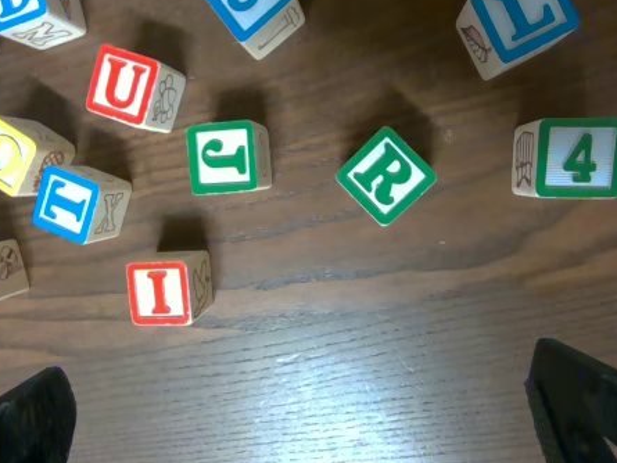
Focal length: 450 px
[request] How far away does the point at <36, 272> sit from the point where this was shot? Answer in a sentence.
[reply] The point at <36, 272> is at a depth of 24.3 cm.
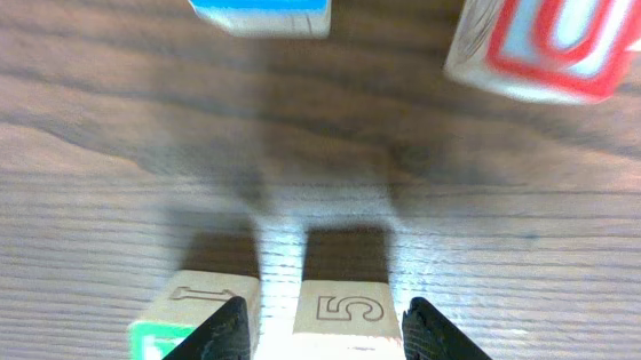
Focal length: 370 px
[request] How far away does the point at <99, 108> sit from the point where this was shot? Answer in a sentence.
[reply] The point at <99, 108> is at a depth of 11.5 cm.
